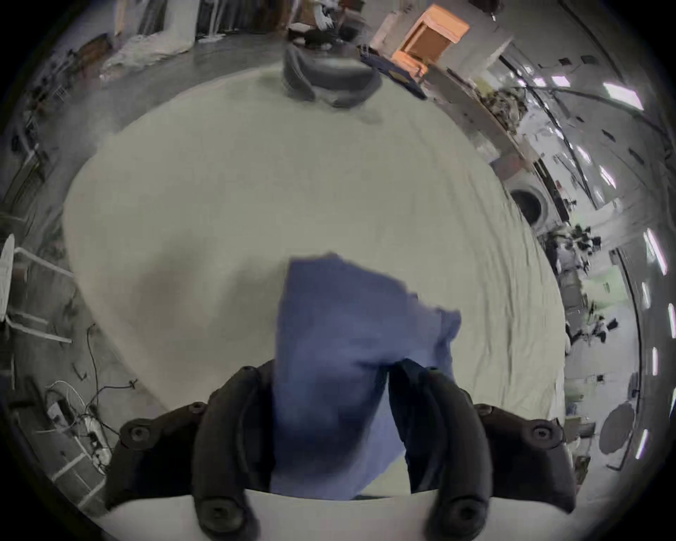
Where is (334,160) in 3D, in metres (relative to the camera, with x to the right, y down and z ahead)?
(-0.005, -0.143, 0.235)

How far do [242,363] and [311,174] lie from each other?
20.9 centimetres

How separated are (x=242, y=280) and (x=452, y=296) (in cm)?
27.4

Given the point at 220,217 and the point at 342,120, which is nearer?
the point at 220,217

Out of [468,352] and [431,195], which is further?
[431,195]

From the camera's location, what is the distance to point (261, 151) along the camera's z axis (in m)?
0.196

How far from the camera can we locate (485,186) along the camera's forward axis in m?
0.472

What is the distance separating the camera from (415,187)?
290 mm

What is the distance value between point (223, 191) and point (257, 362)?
0.540 feet

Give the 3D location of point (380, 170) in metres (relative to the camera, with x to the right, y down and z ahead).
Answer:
(0.062, -0.149, 0.268)

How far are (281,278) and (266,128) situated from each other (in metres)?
0.198

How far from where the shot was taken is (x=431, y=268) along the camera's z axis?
0.256 metres

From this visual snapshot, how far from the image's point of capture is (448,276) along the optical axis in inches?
10.58

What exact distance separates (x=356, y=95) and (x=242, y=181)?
246mm

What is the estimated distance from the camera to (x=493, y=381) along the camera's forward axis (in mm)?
273

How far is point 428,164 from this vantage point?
0.335 m

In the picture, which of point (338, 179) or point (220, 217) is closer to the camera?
point (220, 217)

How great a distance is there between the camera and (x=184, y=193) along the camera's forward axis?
0.151 m

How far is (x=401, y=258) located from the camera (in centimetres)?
23.8

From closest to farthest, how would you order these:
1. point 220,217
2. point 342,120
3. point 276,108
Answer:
point 220,217 → point 276,108 → point 342,120

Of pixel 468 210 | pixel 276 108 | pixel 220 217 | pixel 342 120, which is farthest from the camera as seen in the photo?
pixel 468 210

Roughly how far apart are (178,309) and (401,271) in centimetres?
23.3

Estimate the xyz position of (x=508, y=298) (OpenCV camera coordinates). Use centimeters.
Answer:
(38.8, 6.2, 34.9)
